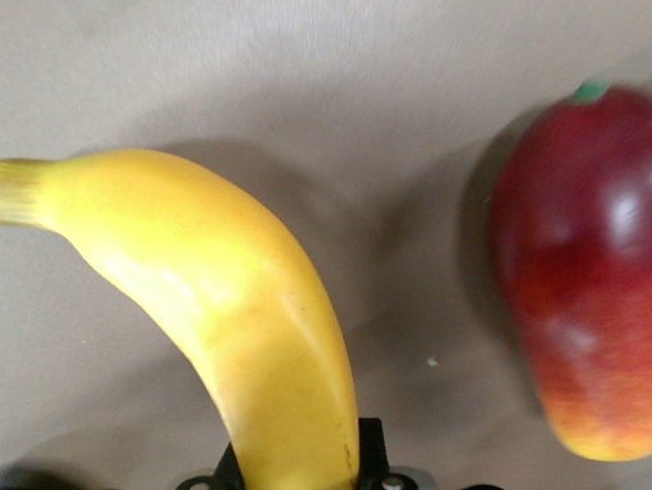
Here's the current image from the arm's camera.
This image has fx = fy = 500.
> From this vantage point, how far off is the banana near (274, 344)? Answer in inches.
4.4in
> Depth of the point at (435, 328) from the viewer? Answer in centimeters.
18.4cm
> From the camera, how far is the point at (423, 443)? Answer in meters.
0.199m
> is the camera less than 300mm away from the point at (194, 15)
Yes
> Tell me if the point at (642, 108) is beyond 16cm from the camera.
No
